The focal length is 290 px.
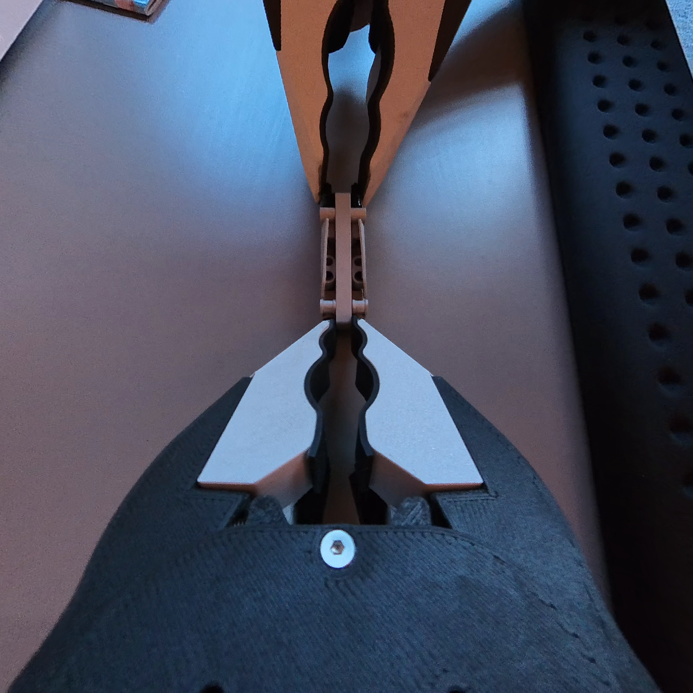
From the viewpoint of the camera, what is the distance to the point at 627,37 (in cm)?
19.9

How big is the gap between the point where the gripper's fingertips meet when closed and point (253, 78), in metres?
0.191

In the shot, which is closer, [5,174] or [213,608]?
[213,608]

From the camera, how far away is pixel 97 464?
0.133m

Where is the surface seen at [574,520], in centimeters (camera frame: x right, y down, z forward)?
(10.6, 8.1, 13.5)

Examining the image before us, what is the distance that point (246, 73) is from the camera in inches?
8.02

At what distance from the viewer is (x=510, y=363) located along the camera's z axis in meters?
0.155

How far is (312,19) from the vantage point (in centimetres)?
12.0

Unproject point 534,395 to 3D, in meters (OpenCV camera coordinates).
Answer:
(0.097, 0.025, 0.151)

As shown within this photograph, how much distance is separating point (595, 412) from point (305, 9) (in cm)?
22.1

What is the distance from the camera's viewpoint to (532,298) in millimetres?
166

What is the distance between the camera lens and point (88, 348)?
0.482ft

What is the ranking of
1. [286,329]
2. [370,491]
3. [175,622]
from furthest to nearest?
1. [286,329]
2. [370,491]
3. [175,622]

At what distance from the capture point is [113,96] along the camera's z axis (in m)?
0.192

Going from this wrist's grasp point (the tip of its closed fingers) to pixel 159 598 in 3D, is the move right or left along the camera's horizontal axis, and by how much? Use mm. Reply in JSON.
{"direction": "left", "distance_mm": 28}

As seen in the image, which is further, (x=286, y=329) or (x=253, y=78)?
(x=253, y=78)

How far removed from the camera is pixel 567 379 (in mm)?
154

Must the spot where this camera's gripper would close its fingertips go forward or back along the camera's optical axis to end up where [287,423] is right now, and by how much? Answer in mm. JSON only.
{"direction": "back", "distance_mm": 74}

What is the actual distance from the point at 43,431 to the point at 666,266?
0.317m

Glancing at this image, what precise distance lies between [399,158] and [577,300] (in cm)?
13.8

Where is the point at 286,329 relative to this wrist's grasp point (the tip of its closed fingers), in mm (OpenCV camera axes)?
(-32, 5, 2)

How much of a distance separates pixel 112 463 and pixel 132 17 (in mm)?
309

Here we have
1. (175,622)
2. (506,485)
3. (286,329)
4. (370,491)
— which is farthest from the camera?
(286,329)

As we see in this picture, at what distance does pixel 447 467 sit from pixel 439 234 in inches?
5.83

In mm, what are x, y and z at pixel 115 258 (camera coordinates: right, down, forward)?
(-128, -48, 161)

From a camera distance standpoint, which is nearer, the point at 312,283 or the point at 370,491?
the point at 370,491

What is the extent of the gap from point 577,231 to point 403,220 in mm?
98
